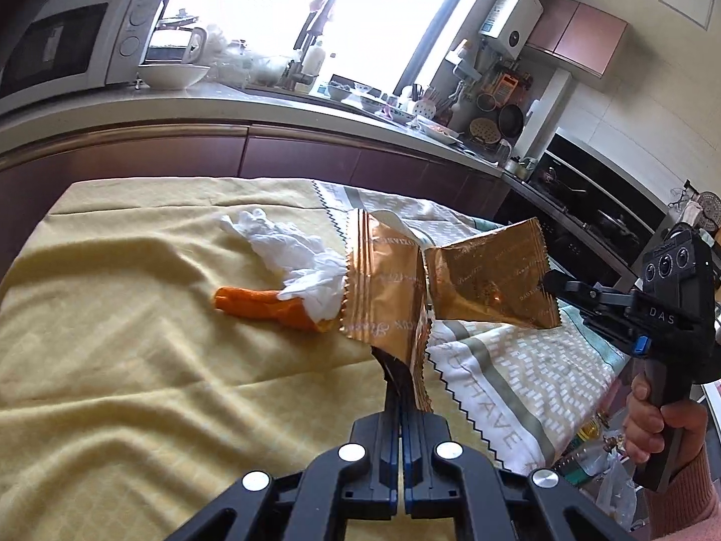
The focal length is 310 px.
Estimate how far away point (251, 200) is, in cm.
31.8
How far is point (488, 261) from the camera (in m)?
0.194
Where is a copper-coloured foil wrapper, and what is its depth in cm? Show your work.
Location: (487, 278)
Opposite edges: (481, 234), (498, 321)
Span in pixels = √((498 - 481)² + (321 - 234)²) = 89 px
Real span ≈ 5.8 cm
Distance = focal length · real span / span in pixels = 310 · 5.8 / 89 = 20.2 cm
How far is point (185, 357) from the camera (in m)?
0.152
